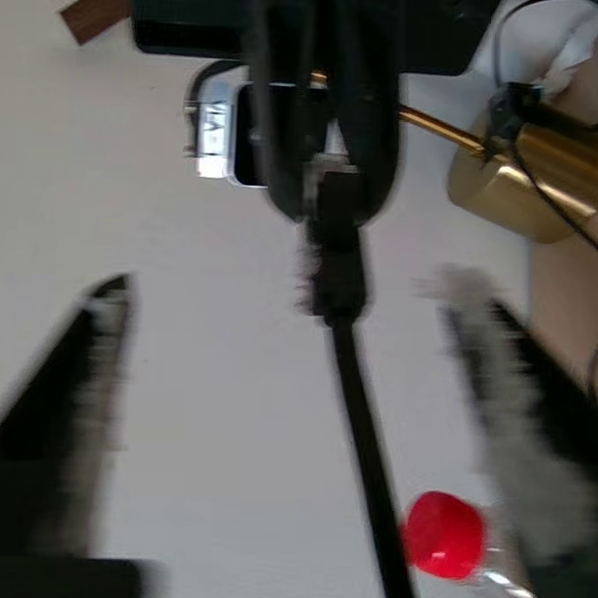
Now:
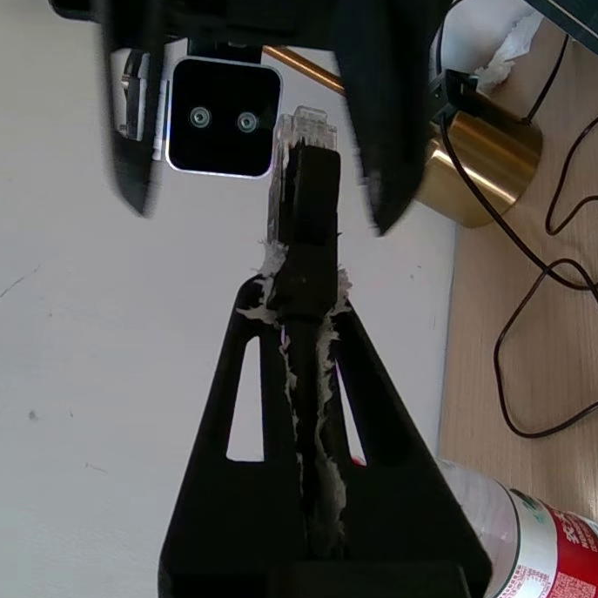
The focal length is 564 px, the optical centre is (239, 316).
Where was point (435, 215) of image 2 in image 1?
[502, 231]
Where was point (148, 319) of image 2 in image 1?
[218, 359]
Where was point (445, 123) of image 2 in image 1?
[512, 136]
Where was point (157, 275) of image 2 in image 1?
[225, 313]
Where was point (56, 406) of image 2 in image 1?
[131, 455]
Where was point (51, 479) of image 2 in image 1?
[130, 531]
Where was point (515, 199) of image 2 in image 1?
[595, 210]
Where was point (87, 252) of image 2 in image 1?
[153, 294]
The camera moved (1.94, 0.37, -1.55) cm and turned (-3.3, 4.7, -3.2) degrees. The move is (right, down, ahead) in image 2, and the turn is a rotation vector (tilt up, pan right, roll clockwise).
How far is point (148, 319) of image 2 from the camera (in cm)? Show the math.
Match in image 1: (218, 359)
Lens distortion: small
With the camera's turn undone = (218, 359) rotated by (3.3, -4.7, 3.2) degrees = (170, 324)
Disparity in x = 170 − 148 = 22 px
Pixels from centre = 170 − 239 = -69 px
Depth = (focal length × move right − pixels from centre × move ahead) ÷ disparity = (564 × 1.94 − (-69) × (-1.55)) ÷ 22 = (1094.16 − 106.95) ÷ 22 = 987.21 ÷ 22 = 44.9 cm
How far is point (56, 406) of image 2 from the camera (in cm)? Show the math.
Match in image 1: (131, 455)
Lens distortion: small
With the camera's turn undone = (131, 455) rotated by (3.3, -4.7, 3.2) degrees = (77, 416)
Disparity in x = 77 − 56 = 21 px
Pixels from centre = 77 − 239 = -162 px
Depth = (focal length × move right − pixels from centre × move ahead) ÷ disparity = (564 × 1.94 − (-162) × (-1.55)) ÷ 21 = (1094.16 − 251.1) ÷ 21 = 843.06 ÷ 21 = 40.1 cm
